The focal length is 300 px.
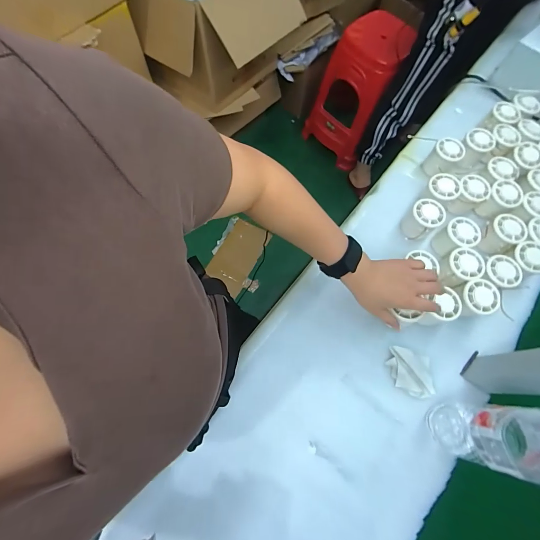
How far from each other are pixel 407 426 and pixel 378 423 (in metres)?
0.041

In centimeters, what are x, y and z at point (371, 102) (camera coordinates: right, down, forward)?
(43.4, -71.8, 128.2)

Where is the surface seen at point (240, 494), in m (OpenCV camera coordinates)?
(-0.040, 0.298, 0.398)

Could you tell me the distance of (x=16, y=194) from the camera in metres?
0.110

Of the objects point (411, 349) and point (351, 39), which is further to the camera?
point (351, 39)

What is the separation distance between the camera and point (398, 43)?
1.142 m

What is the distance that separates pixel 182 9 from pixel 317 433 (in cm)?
114.1

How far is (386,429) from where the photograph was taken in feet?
1.442

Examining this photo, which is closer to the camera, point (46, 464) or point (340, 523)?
point (46, 464)

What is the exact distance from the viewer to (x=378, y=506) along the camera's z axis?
40.0 cm

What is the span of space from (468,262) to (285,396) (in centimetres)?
36.3

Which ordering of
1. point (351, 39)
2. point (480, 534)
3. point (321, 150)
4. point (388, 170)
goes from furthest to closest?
point (321, 150) > point (351, 39) > point (480, 534) > point (388, 170)

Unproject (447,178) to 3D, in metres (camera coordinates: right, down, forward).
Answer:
(0.321, -0.165, 0.542)

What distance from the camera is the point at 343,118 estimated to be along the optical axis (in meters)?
1.630

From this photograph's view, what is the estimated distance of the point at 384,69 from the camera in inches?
46.39

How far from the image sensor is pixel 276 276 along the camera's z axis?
1423 millimetres

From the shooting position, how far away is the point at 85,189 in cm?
12.0

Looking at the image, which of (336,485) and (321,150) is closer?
(336,485)

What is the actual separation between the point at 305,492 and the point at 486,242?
19.64 inches

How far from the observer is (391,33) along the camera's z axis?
3.788 ft

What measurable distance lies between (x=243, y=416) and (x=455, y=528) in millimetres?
701

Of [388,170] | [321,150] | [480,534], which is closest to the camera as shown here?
[388,170]

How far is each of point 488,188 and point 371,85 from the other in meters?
0.935
